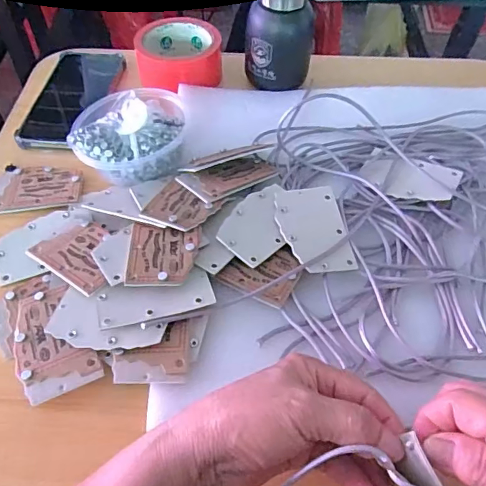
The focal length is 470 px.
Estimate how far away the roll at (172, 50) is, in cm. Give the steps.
Opposite edges: (135, 53), (221, 53)
Real span ≈ 10.0 cm
Span in the image = 221 - 135 = 86 px
Distance = focal length * real span / span in the image = 470 * 10.0 / 86 = 54.7 cm
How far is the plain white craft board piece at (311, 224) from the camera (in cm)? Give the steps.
Opposite edges: (299, 189), (327, 272)
Real span ≈ 7.3 cm
Span in the image = sqrt((327 - 299)^2 + (272 - 189)^2) = 88 px
Distance = focal length * real span / span in the image = 470 * 7.3 / 88 = 39.0 cm
